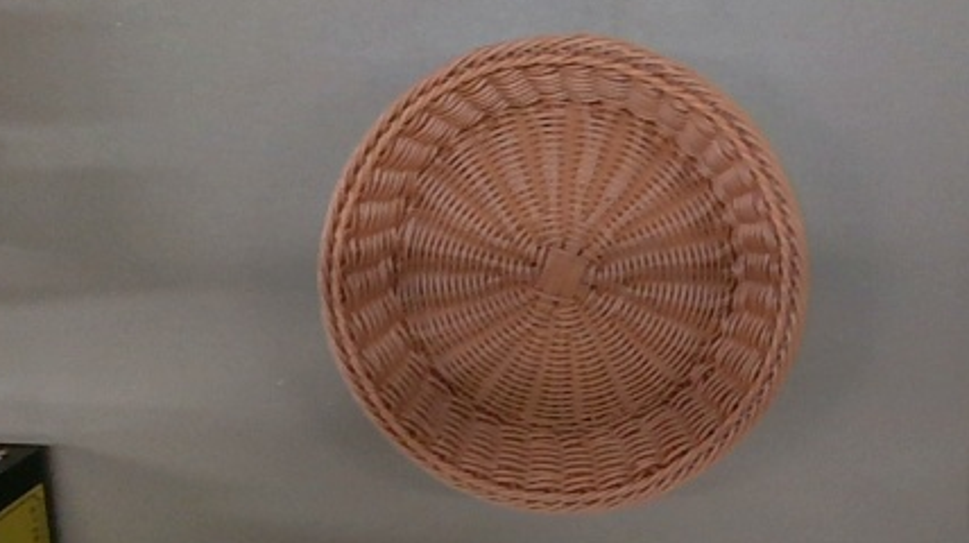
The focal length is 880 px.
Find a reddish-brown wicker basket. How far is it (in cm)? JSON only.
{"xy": [564, 263], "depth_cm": 56.7}
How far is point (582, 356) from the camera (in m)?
0.579
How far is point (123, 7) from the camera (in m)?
0.556
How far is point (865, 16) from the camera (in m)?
0.544
